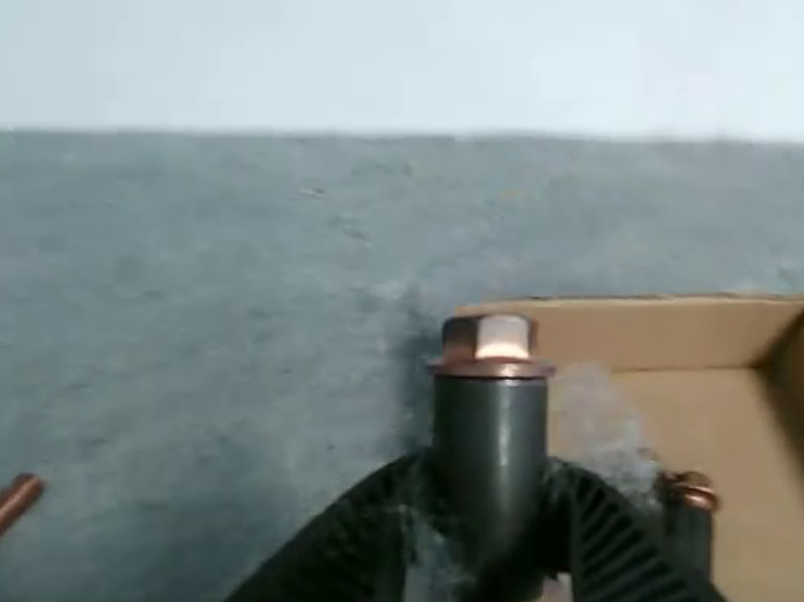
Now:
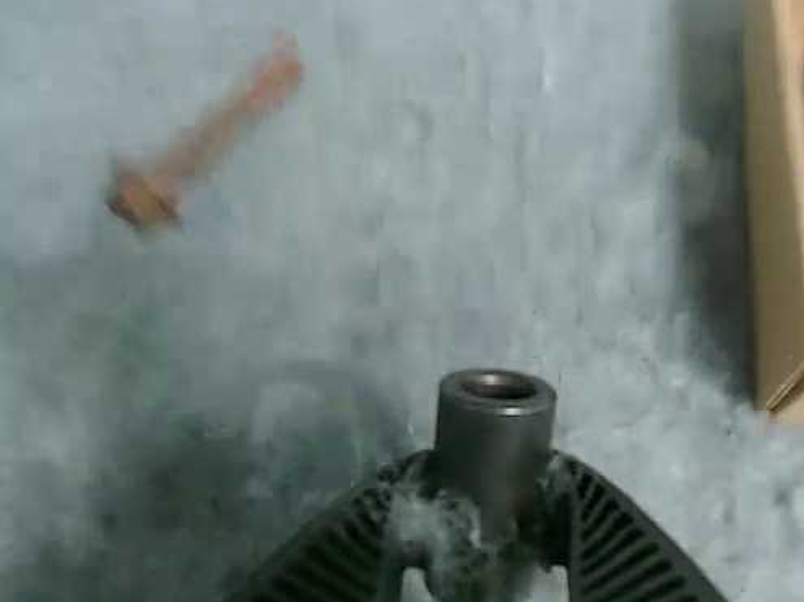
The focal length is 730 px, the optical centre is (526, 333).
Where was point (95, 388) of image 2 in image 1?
out of view
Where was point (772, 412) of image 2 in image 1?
out of view
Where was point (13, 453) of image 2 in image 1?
out of view
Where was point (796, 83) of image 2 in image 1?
hidden
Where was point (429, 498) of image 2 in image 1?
moved
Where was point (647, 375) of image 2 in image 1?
out of view
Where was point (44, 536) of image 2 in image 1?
out of view
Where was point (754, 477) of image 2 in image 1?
out of view
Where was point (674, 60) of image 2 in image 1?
[404, 424]
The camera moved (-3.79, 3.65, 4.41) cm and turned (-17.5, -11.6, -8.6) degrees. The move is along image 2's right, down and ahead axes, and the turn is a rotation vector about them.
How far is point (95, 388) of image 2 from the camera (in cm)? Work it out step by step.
Match in image 1: out of view, so can't triangulate
Depth ≈ 18.4 cm
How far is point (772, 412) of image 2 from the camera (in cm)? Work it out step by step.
Match in image 1: out of view, so can't triangulate
Depth ≈ 18.9 cm
